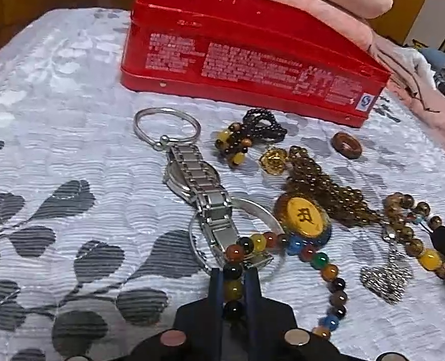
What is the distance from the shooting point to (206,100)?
25.1 cm

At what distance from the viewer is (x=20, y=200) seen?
0.423 ft

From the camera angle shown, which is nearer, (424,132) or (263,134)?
(263,134)

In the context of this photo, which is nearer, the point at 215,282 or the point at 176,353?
the point at 176,353

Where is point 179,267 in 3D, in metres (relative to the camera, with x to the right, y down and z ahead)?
(-0.019, 0.037, 0.130)

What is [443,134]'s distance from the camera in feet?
2.851

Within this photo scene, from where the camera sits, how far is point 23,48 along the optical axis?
0.243 m

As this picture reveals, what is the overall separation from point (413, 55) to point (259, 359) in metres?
1.335

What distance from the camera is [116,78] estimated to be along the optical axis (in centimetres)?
24.0

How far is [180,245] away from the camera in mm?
139

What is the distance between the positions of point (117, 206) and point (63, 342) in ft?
0.234

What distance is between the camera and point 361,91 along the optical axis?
27.4 cm

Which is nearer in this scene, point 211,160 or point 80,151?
point 80,151

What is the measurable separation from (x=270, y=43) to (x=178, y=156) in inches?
4.81

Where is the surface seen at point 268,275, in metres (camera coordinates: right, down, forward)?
(0.021, 0.044, 0.140)

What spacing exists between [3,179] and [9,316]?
0.247 feet

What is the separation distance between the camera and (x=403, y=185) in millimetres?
247

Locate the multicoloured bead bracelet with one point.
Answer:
(305, 252)
